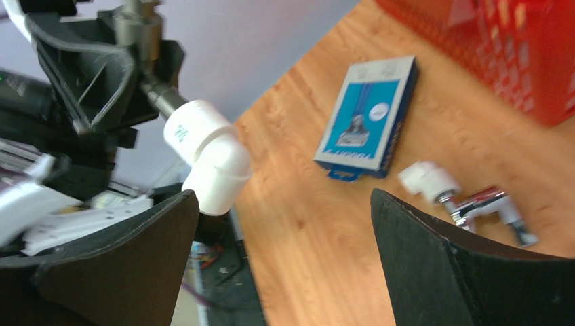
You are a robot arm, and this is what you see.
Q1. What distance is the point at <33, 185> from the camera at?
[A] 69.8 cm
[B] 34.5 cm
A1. [B] 34.5 cm

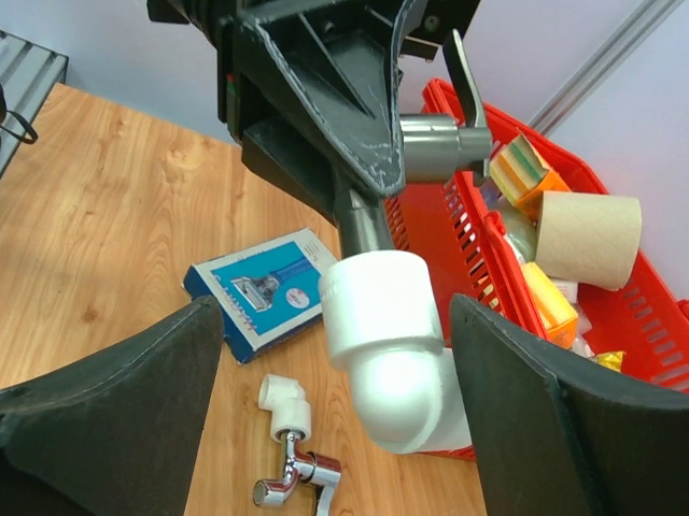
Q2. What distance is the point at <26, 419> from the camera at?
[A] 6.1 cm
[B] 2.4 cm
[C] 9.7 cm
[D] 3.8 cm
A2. [A] 6.1 cm

